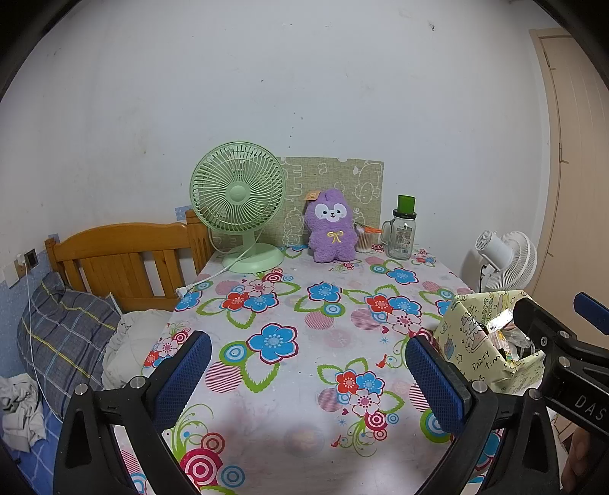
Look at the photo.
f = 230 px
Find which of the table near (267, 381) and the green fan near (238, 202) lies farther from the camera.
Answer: the green fan
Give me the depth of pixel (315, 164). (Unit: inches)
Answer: roughly 26.2 in
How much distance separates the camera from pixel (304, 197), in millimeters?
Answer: roughly 707 mm
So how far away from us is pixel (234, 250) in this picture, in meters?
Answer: roughly 0.659 m
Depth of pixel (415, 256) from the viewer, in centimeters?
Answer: roughly 68.7 cm
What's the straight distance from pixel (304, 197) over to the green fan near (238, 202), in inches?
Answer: roughly 11.2 in
